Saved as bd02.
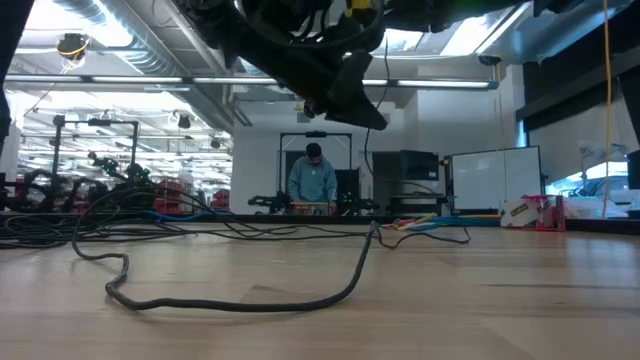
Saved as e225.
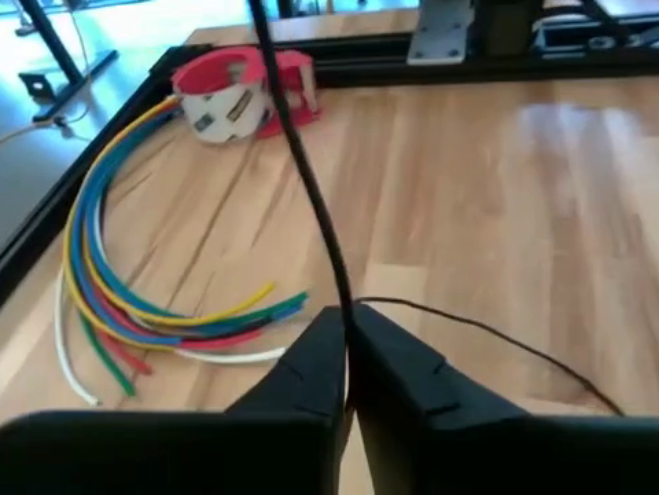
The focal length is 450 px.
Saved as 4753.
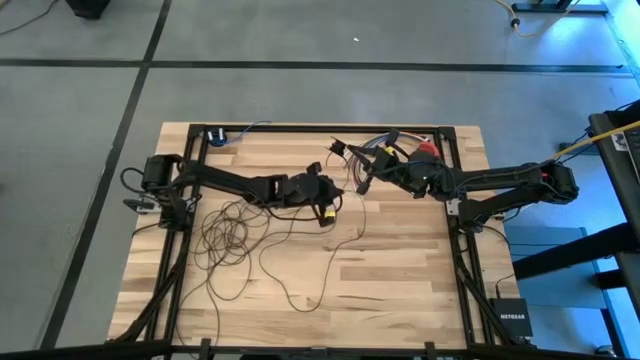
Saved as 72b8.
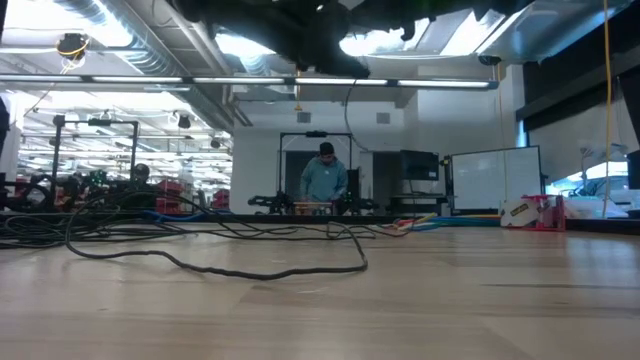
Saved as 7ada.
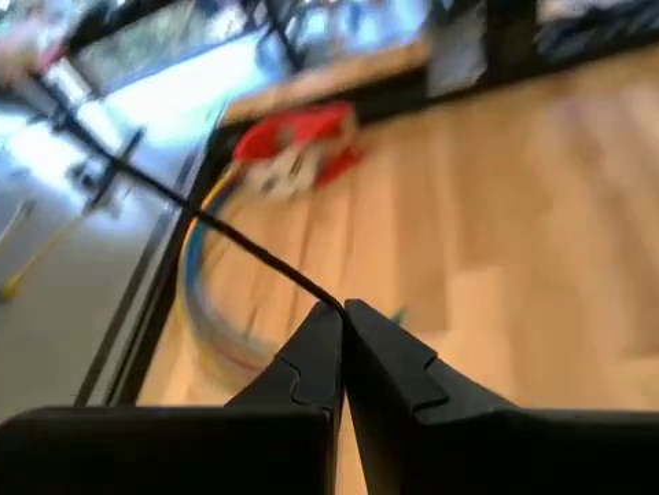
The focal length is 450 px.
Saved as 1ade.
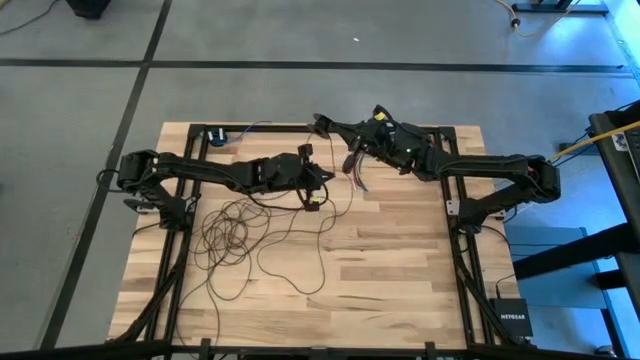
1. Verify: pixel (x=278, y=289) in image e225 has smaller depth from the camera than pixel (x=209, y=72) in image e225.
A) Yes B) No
A)
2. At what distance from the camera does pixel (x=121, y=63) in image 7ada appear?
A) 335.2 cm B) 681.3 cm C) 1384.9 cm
A)
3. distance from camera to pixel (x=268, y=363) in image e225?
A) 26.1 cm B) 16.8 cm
A)
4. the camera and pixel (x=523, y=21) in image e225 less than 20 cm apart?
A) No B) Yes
A)
